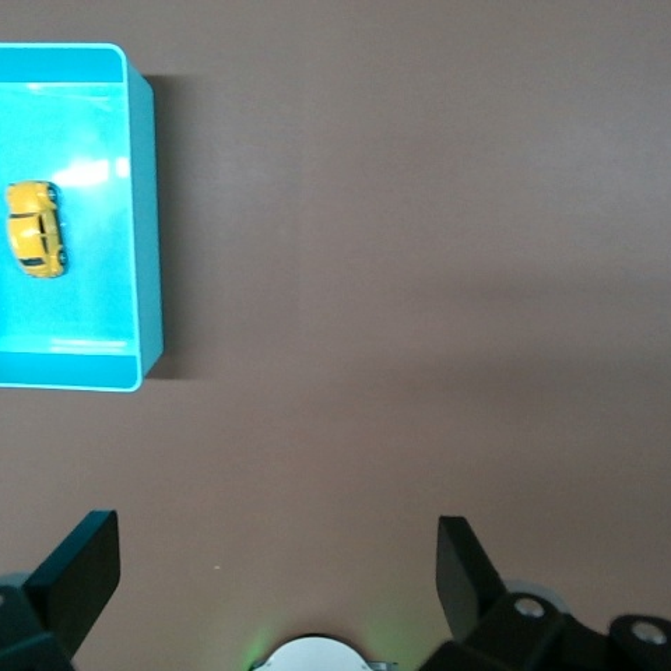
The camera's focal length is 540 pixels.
Find the depth of the yellow beetle car located at (34,231). Report lengths in m. Roughly is fine.
0.57 meters

how long is the thing, the yellow beetle car located at (34,231)
Report lengths in m. Roughly is fine.
0.10 meters

